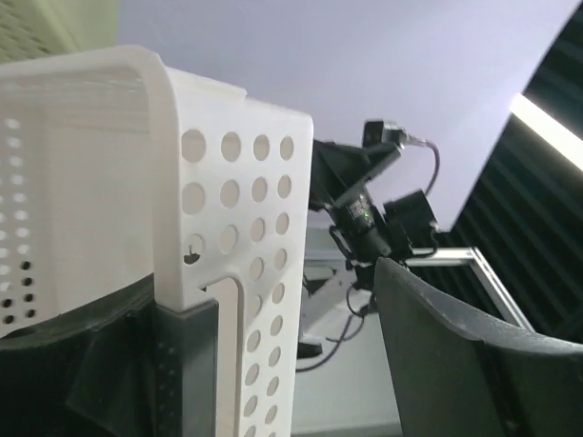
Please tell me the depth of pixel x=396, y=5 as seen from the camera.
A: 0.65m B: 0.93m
A
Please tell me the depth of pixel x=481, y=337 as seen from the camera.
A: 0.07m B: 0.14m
A
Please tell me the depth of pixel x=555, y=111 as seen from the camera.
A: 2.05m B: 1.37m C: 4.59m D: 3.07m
A
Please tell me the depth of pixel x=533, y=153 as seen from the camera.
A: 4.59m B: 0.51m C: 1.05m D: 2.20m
D
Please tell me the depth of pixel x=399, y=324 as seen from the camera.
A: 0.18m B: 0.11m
B
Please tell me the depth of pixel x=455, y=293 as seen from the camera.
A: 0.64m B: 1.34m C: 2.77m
C
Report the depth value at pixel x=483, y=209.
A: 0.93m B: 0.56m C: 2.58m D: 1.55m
C
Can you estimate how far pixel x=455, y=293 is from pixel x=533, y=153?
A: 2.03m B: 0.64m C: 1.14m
C
